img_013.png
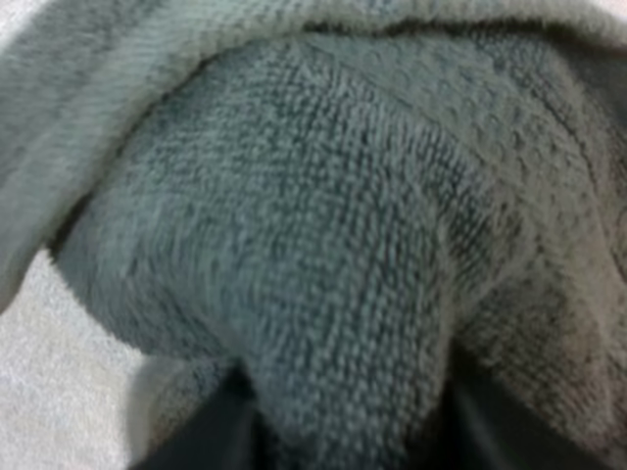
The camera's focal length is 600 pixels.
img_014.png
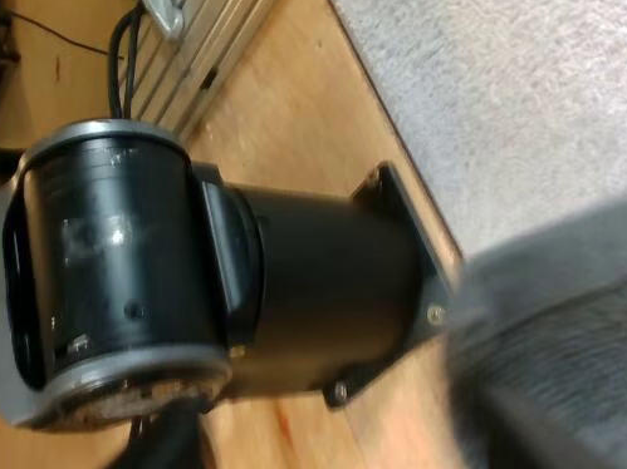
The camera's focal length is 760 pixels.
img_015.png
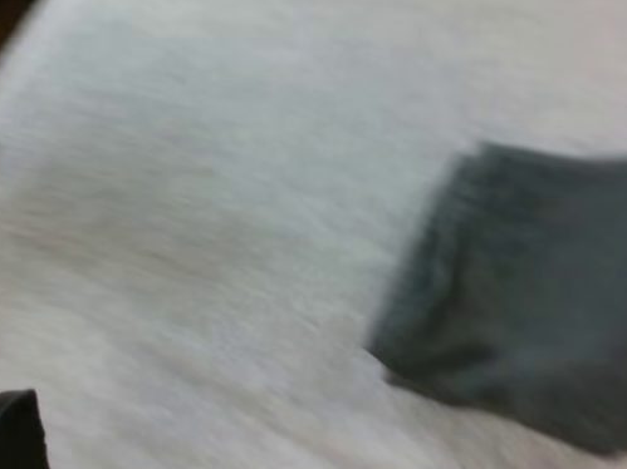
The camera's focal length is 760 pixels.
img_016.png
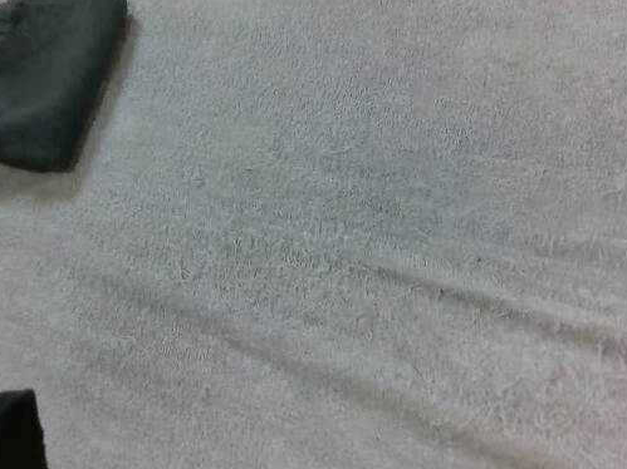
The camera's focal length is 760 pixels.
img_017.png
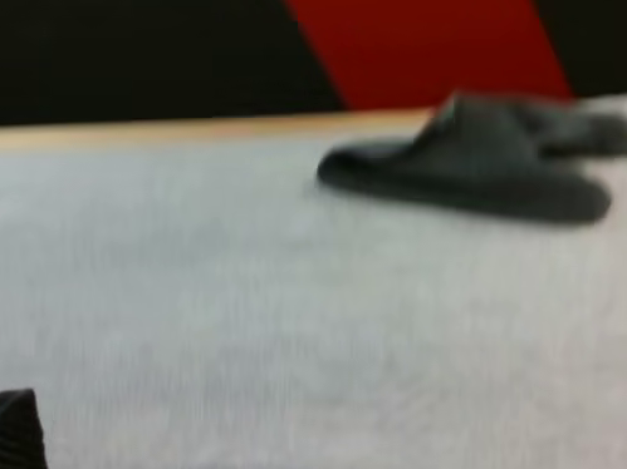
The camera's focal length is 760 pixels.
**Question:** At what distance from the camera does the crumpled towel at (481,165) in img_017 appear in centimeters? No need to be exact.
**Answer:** Roughly 60 cm from the viewpoint.

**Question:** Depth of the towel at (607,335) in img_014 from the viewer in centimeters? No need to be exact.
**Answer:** It's roughly 25 cm from the lens.

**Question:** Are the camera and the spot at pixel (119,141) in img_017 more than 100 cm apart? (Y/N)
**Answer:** N

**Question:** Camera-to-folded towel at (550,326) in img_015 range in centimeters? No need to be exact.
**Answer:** 40 cm or so.

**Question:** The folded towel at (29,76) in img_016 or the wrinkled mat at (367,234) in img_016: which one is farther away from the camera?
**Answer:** The folded towel is more distant.

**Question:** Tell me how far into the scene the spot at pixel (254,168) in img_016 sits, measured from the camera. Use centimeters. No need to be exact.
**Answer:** 53 cm from the camera.

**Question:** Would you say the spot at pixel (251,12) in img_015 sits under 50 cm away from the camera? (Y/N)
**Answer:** N

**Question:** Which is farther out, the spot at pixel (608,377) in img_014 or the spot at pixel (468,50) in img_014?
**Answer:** The spot at pixel (468,50) in img_014 is deeper.

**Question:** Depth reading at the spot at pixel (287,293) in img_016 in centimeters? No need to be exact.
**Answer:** I'd estimate 48 cm.

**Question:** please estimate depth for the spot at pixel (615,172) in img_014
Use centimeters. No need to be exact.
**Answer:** The camera is 26 cm from the spot at pixel (615,172) in img_014.

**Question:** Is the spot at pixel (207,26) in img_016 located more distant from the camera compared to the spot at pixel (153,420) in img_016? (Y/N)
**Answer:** Y

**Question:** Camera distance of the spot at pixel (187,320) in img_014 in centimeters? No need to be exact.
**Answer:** 20 cm.

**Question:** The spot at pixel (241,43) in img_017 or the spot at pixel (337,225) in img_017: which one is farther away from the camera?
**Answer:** That's the spot at pixel (241,43) in img_017.

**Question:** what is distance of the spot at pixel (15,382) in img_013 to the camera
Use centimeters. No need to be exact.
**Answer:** 37 cm, roughly.

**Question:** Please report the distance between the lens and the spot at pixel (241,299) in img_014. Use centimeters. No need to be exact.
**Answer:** I'd say 22 cm.

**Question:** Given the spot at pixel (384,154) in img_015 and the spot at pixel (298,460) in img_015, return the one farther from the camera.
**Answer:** The spot at pixel (384,154) in img_015 is more distant.

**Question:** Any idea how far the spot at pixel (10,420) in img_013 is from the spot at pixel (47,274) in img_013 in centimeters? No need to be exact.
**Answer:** I'd say 9 cm.

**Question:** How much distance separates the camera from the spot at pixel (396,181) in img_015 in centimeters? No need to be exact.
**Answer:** Maybe 51 cm.

